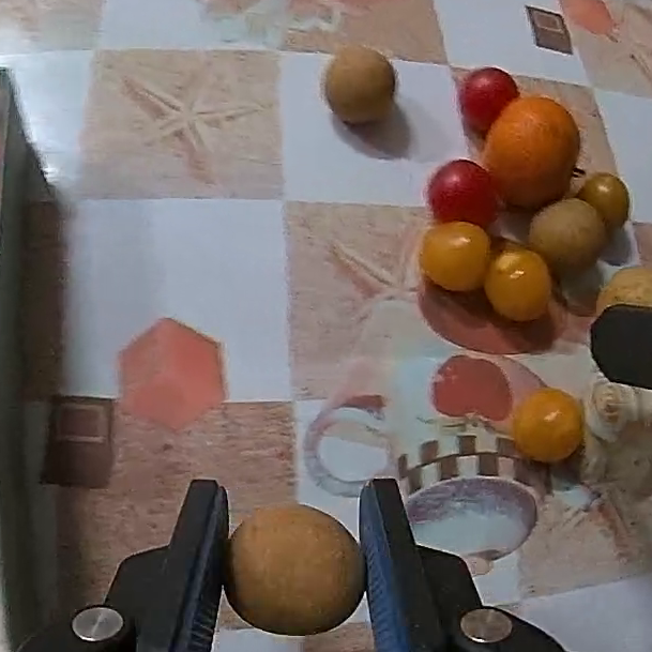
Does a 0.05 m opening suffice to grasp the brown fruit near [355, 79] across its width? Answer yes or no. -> yes
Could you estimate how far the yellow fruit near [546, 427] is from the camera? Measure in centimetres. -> approx. 17.9 cm
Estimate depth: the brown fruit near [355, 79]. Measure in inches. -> approx. 8.0 in
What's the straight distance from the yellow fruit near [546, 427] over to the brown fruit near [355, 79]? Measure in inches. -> approx. 4.8 in
